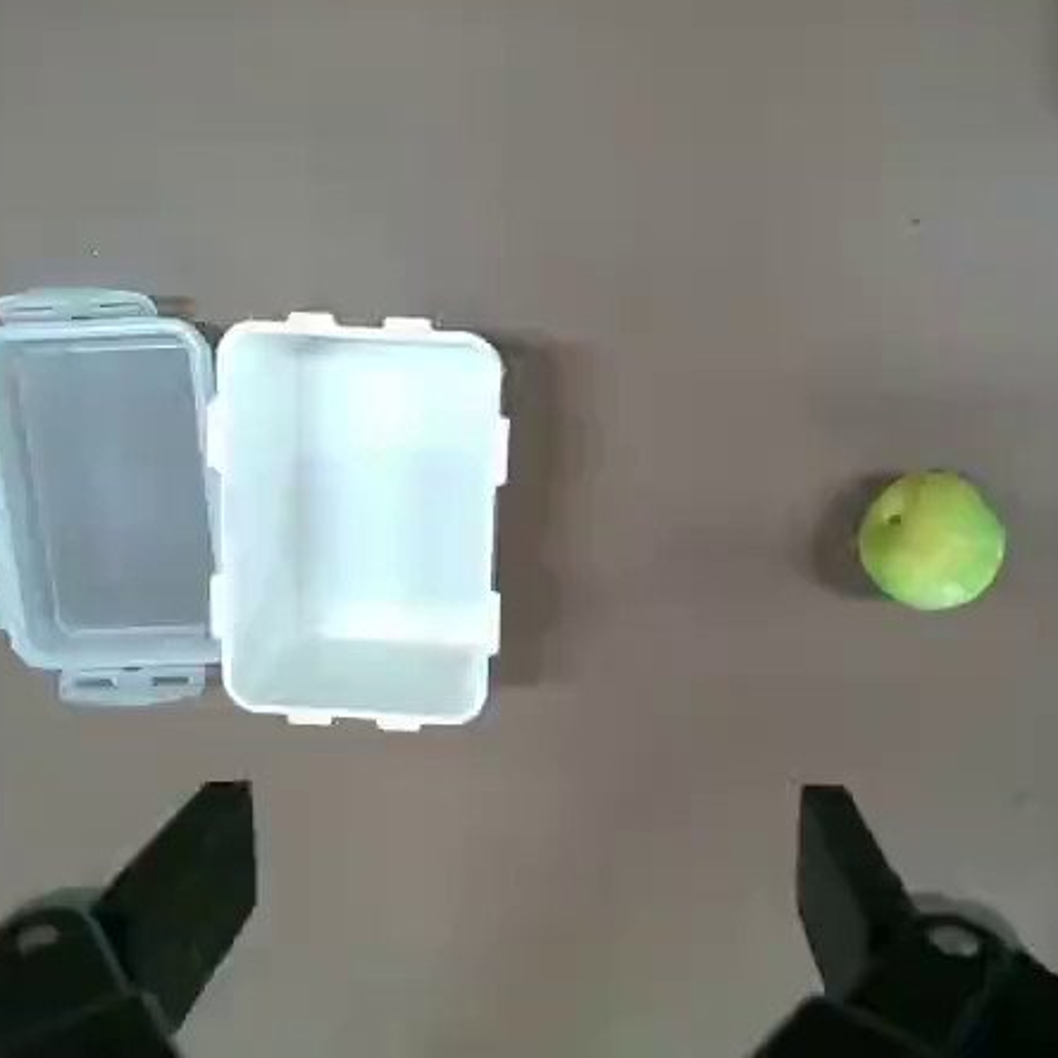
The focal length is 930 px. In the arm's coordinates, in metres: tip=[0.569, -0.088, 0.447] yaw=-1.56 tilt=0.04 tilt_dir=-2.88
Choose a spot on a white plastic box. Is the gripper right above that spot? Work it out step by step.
White plastic box: at (277, 515)
Where the gripper would land: (572, 463)
Gap right in the picture: about -0.181 m
Gap up in the picture: about -0.028 m
Picture right, in the arm's axes = (cos(yaw), sin(yaw)) = (cos(-1.56), sin(-1.56)) = (0.011, -1.000)
Picture up, in the arm's axes = (-sin(yaw), cos(yaw)) = (1.000, 0.011)
Move = gap right * picture right + gap up * picture up = -0.181 * (0.011, -1.000) + (-0.028) * (1.000, 0.011) = (-0.030, 0.181) m
Target = tip + move = (0.569, -0.088) + (-0.030, 0.181) = (0.539, 0.093) m
Distance to move = sqrt((-0.030)^2 + 0.181^2) = 0.183 m
Lined up (within 0.02 m)? 0.183 >= 0.02, so no
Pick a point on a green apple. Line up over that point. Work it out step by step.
Green apple: at (928, 539)
Where the gripper would land: (572, 463)
Gap right in the picture: about 0.211 m
Gap up in the picture: about -0.039 m
Picture right, in the arm's axes = (cos(yaw), sin(yaw)) = (cos(-1.56), sin(-1.56)) = (0.011, -1.000)
Picture up, in the arm's axes = (-sin(yaw), cos(yaw)) = (1.000, 0.011)
Move = gap right * picture right + gap up * picture up = 0.211 * (0.011, -1.000) + (-0.039) * (1.000, 0.011) = (-0.037, -0.211) m
Target = tip + move = (0.569, -0.088) + (-0.037, -0.211) = (0.532, -0.299) m
Distance to move = sqrt((-0.037)^2 + (-0.211)^2) = 0.214 m
Lined up to begin with (within 0.02 m)? 0.214 >= 0.02, so no
